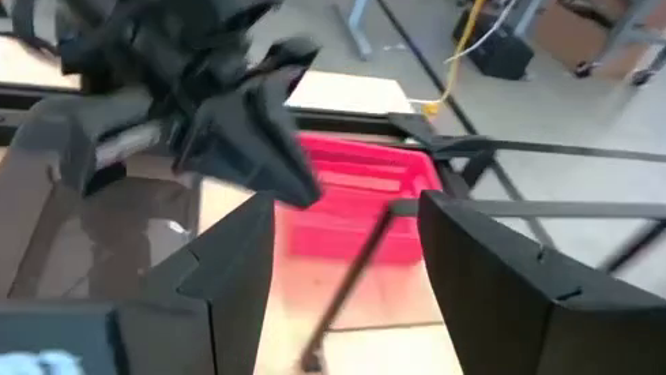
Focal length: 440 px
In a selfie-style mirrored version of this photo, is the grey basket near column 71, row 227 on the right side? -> Yes.
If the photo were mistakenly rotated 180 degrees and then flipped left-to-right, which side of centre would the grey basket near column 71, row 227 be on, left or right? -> Left.
